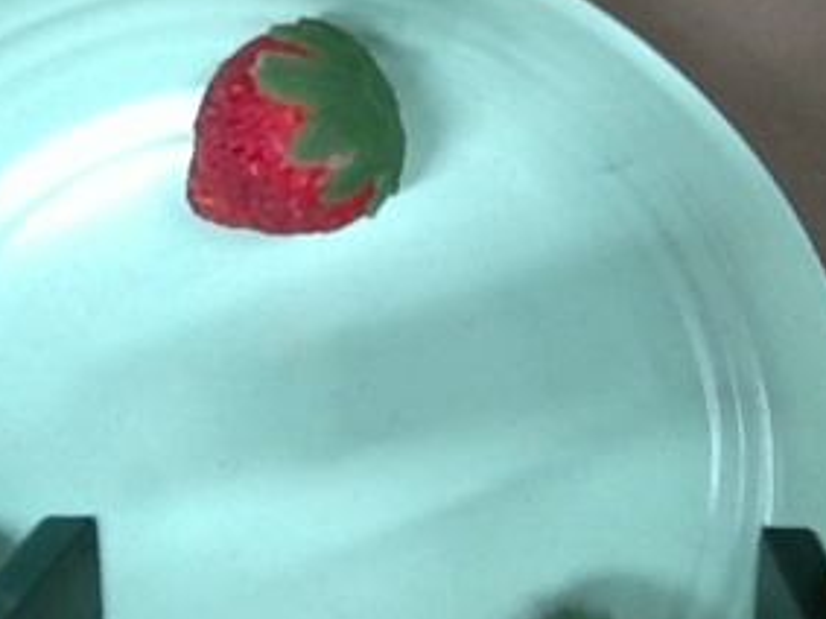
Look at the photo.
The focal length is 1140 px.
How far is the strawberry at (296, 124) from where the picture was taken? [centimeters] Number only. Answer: 15.5
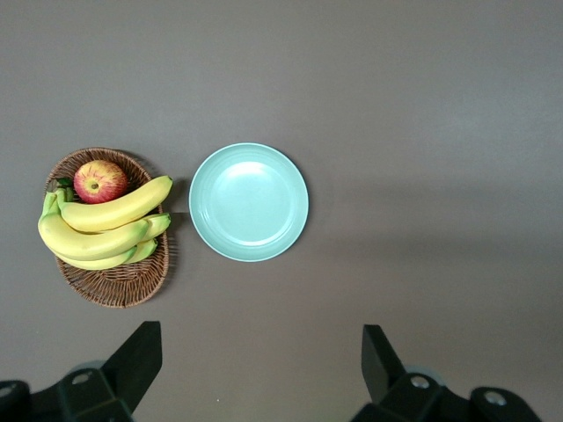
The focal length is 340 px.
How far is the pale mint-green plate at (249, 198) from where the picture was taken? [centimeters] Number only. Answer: 58.0
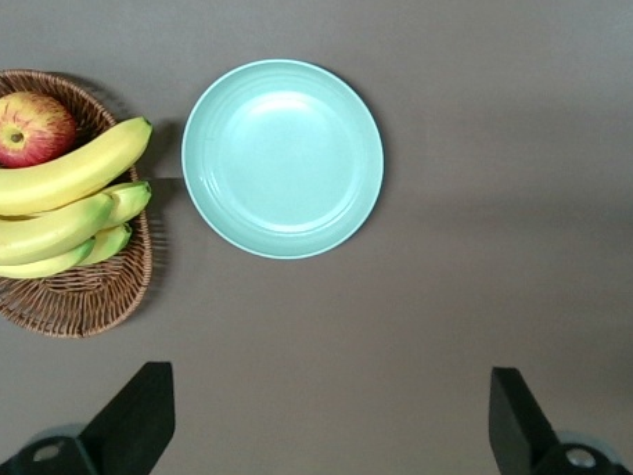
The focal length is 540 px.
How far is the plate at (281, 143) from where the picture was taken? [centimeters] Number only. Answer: 54.0
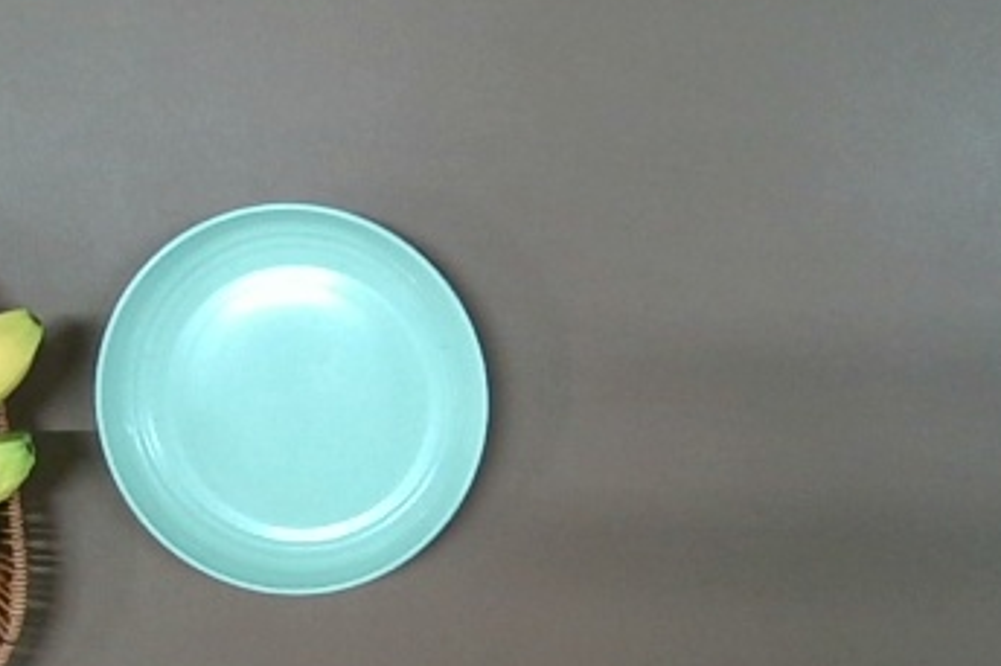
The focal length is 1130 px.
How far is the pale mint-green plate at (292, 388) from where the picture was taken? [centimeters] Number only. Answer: 58.4
